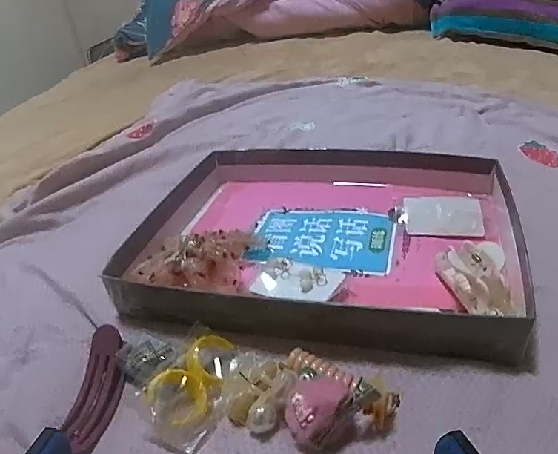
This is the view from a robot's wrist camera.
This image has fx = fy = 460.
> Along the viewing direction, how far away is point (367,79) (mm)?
764
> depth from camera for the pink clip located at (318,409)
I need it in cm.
22.1
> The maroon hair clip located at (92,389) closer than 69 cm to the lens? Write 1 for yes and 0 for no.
1
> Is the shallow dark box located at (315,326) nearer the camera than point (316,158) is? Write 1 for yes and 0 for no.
1
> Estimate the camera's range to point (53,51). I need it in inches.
99.3
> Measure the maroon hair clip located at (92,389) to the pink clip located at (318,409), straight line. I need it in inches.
6.3
